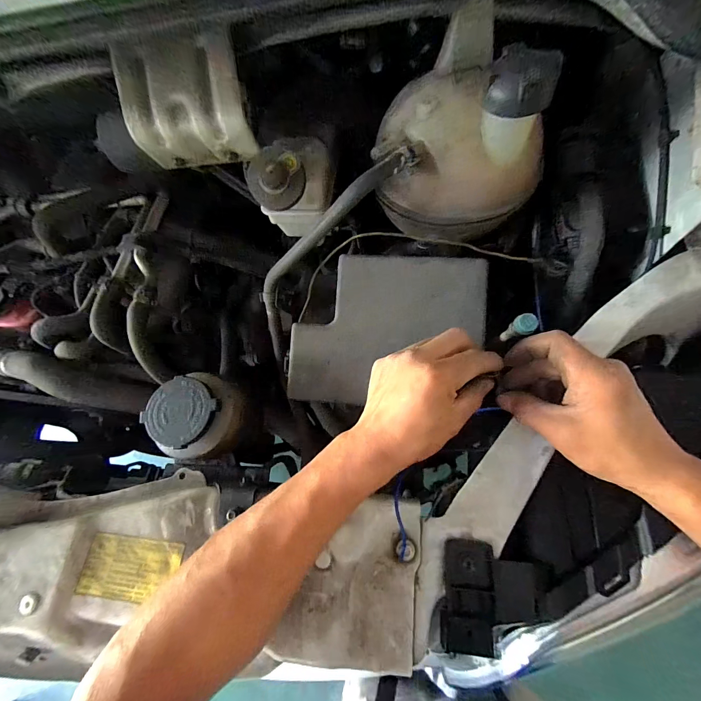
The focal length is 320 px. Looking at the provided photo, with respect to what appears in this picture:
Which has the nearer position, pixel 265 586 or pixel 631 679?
pixel 265 586

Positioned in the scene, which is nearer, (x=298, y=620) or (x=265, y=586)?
(x=265, y=586)

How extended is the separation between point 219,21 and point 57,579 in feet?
1.704

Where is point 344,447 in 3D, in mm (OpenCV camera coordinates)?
(-5, 78, 258)

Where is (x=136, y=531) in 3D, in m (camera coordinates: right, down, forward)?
(-0.205, 0.173, 0.308)

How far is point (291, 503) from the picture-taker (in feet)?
0.779

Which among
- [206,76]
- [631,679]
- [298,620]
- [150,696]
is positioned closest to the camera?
[150,696]

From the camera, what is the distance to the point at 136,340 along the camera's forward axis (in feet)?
1.384

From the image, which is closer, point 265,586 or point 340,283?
point 265,586

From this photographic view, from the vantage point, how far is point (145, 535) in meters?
0.306

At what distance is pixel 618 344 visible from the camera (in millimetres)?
304

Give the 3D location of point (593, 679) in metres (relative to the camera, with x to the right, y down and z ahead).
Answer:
(0.825, 1.114, 1.091)

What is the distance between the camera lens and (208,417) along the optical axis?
0.307 metres

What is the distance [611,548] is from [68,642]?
1.579 feet

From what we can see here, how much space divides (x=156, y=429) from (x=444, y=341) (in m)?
0.278

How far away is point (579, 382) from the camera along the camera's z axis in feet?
0.772

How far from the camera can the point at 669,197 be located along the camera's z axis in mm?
328

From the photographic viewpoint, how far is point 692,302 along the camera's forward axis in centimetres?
31.2

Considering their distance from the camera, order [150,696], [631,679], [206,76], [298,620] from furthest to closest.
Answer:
[631,679] > [206,76] > [298,620] > [150,696]

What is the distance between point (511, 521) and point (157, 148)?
1.619 ft

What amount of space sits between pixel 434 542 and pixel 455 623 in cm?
6.1

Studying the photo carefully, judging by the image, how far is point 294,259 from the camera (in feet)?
1.213

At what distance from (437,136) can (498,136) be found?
0.176ft
